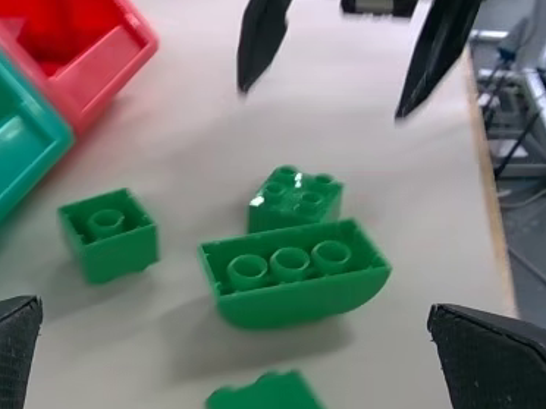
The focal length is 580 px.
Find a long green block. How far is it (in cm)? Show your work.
Pixel: (282, 277)
Edge pixels: (212, 290), (384, 258)
Apparent span = √((384 - 212)² + (290 - 258)²) = 175 px
Physical span ≈ 6.1 cm
Distance from the camera = focal length · physical span / apparent span = 580 · 6.1 / 175 = 20.2 cm
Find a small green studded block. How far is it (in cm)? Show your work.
Pixel: (110, 233)
Edge pixels: (71, 248), (153, 221)
Apparent span = √((153 - 71)² + (248 - 221)²) = 86 px
Physical span ≈ 3.4 cm
Distance from the camera = focal length · physical span / apparent span = 580 · 3.4 / 86 = 22.9 cm
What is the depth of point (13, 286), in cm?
23.7
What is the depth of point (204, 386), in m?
0.19
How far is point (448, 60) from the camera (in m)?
0.26
